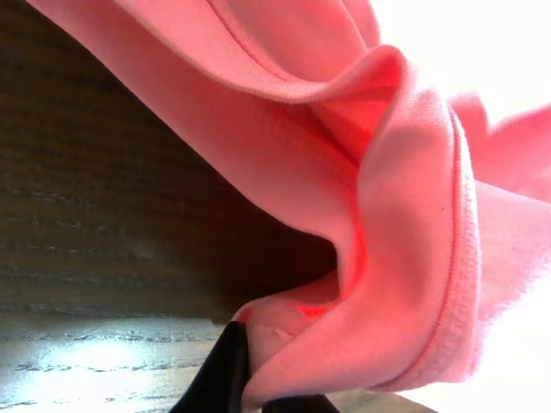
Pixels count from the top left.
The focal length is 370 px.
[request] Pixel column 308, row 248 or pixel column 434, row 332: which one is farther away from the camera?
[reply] pixel column 308, row 248
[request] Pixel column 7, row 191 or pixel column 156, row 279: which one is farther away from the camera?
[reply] pixel column 156, row 279
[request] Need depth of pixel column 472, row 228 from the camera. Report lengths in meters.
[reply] 0.079m
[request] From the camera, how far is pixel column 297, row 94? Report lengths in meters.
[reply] 0.080m
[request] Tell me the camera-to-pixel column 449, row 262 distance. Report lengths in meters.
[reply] 0.078m
